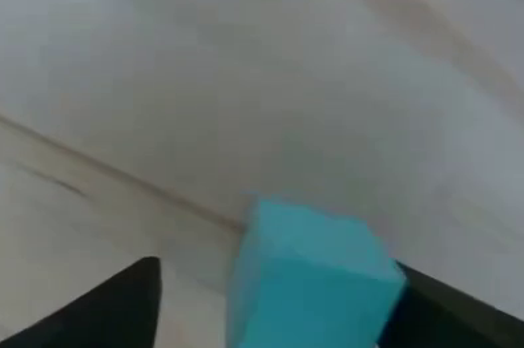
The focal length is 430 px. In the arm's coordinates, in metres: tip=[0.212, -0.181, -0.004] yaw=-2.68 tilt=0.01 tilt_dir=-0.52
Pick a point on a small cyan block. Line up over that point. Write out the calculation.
Small cyan block: pixel (317, 284)
Spot straight below the gripper: (266, 275)
Offset right in the image ≈ 0.008 m
Offset up in the image ≈ 0.011 m, ignoring height (the point only appears below the landing spot because of the viewpoint)
Image right, in the arm's axes = (cos(yaw), sin(yaw)) = (cos(-2.68), sin(-2.68)) = (-0.895, -0.445)
Image up, in the arm's axes = (-sin(yaw), cos(yaw)) = (0.445, -0.895)
Move = offset right × image right + offset up × image up = 0.008 × (-0.895, -0.445) + 0.011 × (0.445, -0.895) = (-0.002, -0.013) m
Target = tip + move = (0.212, -0.181) + (-0.002, -0.013) = (0.210, -0.194) m
Distance to move = √((-0.002)² + (-0.013)²) = 0.013 m
Lined up before the move (within 0.02 m)? 0.013 < 0.02, so yes
